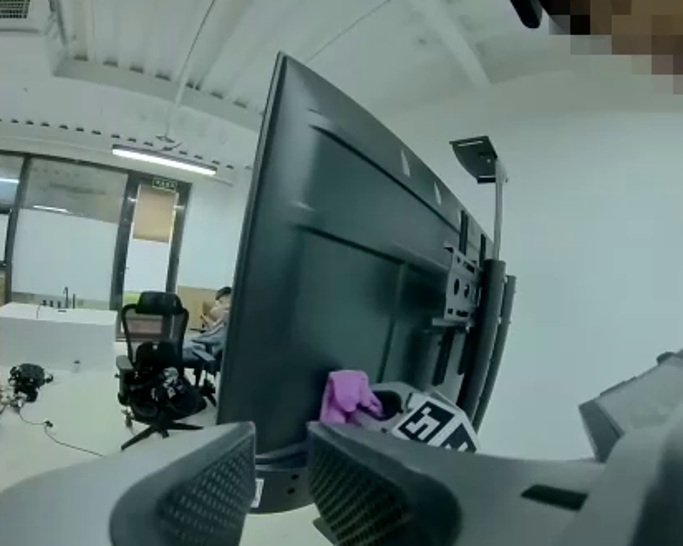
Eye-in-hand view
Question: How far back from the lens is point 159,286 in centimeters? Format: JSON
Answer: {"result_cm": 328}

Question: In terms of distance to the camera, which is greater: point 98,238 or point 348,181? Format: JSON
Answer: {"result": "point 98,238"}

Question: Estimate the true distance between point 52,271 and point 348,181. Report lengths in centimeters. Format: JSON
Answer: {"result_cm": 447}

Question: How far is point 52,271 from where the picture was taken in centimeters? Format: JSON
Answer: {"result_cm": 211}

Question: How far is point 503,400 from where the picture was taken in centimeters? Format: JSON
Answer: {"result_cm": 133}

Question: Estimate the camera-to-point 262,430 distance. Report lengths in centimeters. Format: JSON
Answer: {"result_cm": 33}

